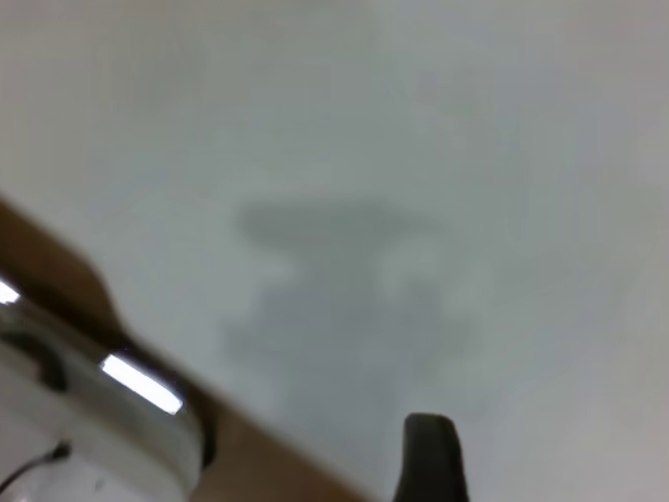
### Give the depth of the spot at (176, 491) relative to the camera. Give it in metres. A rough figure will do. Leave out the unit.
0.45

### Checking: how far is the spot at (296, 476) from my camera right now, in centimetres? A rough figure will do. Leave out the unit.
52

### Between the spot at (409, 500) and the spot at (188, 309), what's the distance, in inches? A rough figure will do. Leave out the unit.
17

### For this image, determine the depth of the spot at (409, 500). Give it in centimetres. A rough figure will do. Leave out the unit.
10

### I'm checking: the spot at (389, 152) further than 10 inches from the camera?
Yes.

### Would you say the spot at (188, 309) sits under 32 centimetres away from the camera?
No.

